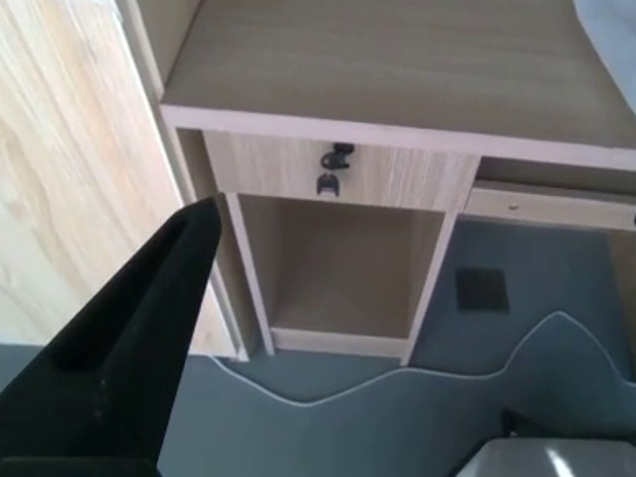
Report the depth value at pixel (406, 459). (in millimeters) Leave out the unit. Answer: 1022
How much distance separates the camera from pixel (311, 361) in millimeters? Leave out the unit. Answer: 1132
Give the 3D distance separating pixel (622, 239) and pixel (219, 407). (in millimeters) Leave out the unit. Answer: 981
